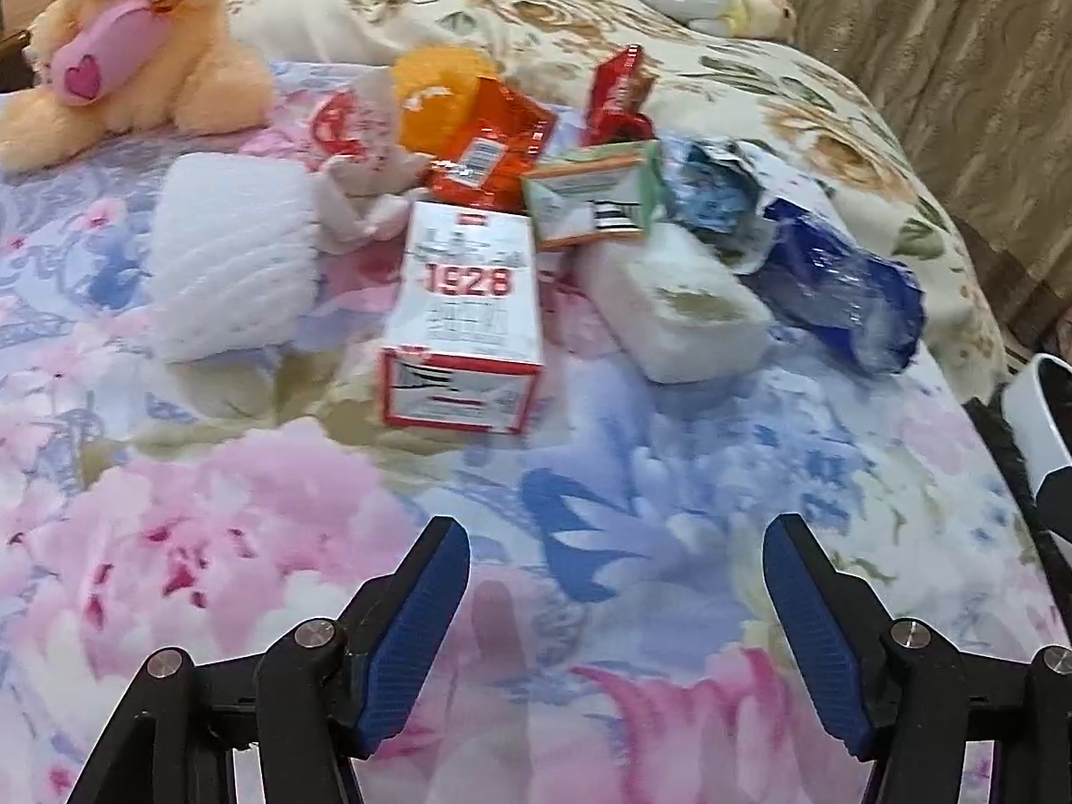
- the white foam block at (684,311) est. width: 7 centimeters
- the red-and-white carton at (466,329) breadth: 5 centimeters
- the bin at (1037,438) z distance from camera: 23 centimeters
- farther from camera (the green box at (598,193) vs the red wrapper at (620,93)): The red wrapper
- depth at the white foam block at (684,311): 19 centimeters
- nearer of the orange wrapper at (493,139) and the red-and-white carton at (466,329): The red-and-white carton
